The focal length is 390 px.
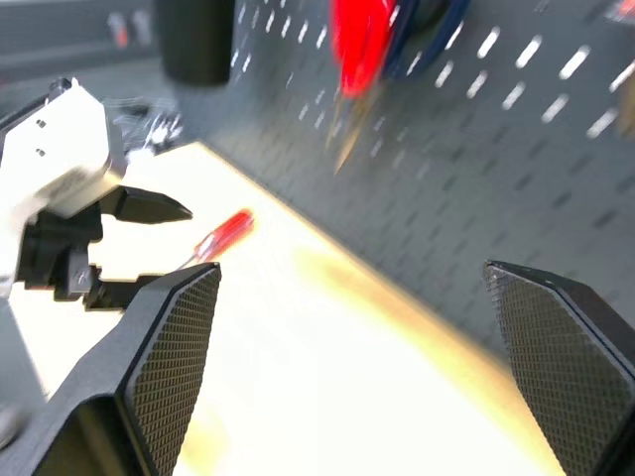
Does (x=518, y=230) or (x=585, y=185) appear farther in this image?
(x=518, y=230)

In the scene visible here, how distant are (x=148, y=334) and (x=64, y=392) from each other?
0.01m

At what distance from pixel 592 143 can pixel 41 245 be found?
27.9 centimetres

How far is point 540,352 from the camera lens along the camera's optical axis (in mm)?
81

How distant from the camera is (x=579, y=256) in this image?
9.01 inches

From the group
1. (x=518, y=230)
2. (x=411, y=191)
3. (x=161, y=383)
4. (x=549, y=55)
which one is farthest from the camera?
(x=411, y=191)

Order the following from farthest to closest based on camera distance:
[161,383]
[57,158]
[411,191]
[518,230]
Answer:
[411,191]
[518,230]
[57,158]
[161,383]

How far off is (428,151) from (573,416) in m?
0.23

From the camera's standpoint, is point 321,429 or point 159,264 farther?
point 159,264

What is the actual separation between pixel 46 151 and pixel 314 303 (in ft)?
0.84

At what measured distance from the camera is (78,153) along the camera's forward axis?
0.17 metres

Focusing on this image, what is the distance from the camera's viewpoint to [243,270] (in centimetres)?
40.6

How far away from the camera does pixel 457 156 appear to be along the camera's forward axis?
0.26 meters

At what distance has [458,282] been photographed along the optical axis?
0.31 meters

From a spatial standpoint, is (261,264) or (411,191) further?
(261,264)

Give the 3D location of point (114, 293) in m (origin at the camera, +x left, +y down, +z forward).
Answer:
(0.110, 0.031, 0.219)

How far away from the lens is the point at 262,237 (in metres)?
0.44

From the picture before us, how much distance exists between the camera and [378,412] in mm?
293

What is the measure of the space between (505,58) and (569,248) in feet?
0.38

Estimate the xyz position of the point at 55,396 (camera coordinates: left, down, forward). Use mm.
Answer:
(38, 24, 58)

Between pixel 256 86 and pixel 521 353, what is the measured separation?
37.8 centimetres

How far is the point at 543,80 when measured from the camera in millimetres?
199

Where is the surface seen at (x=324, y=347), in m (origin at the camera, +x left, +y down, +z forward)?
(-0.011, 0.094, 0.335)
